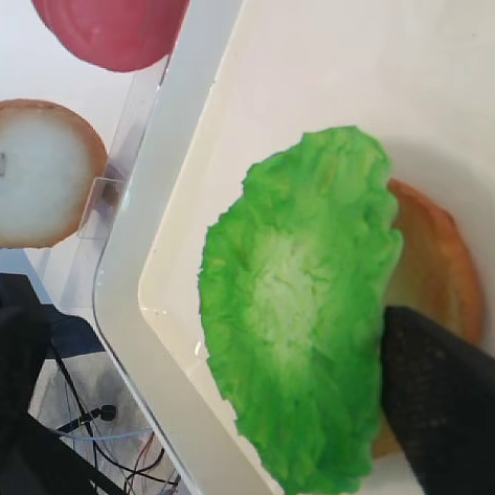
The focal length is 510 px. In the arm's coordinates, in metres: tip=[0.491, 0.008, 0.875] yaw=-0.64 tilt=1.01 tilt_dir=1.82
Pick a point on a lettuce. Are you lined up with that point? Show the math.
Lettuce: at (298, 304)
Where the gripper would land, going straight down: (263, 339)
Offset right in the image ≈ 0.011 m
Offset up in the image ≈ 0.010 m
Image right, in the arm's axes = (cos(yaw), sin(yaw)) = (cos(-0.64), sin(-0.64)) = (0.802, -0.597)
Image up, in the arm's axes = (-sin(yaw), cos(yaw)) = (0.597, 0.802)
Move = offset right × image right + offset up × image up = 0.011 × (0.802, -0.597) + 0.010 × (0.597, 0.802) = (0.015, 0.001) m
Target = tip + move = (0.491, 0.008) + (0.015, 0.001) = (0.506, 0.009) m
Distance to move = √(0.015² + 0.001²) = 0.015 m
Lined up (within 0.02 m)? 0.015 < 0.02, so yes
